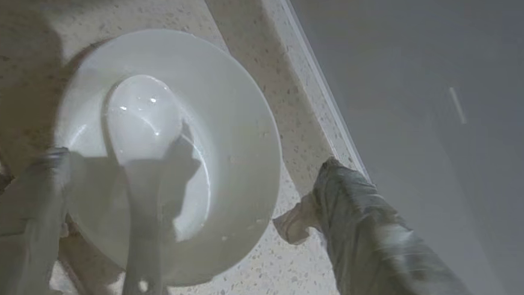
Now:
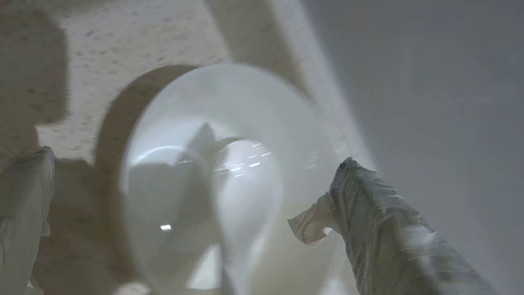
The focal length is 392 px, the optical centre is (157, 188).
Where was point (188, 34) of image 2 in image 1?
[187, 27]
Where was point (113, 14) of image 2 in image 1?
[121, 10]
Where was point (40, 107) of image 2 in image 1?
[60, 91]
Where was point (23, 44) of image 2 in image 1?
[44, 37]
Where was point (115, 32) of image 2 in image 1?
[123, 26]
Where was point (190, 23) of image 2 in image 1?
[189, 17]
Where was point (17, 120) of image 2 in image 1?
[40, 103]
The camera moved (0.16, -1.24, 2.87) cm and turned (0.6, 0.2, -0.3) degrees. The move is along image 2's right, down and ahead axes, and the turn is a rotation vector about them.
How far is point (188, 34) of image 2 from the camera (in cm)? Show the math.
Match in image 1: (187, 27)
Lens distortion: small
Without the rotation = (187, 27) rotated by (-0.6, -0.2, 0.3) degrees = (186, 32)
Shift in x = 186 - 188 = -2 px, too small to triangulate
Depth by eye ≈ 22.2 cm
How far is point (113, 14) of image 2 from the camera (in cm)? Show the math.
Match in image 1: (121, 10)
Lens distortion: small
Without the rotation = (121, 10) rotated by (-0.6, -0.2, 0.3) degrees = (121, 15)
Shift in x = 121 - 113 = 8 px, too small to triangulate
Depth by eye ≈ 20.5 cm
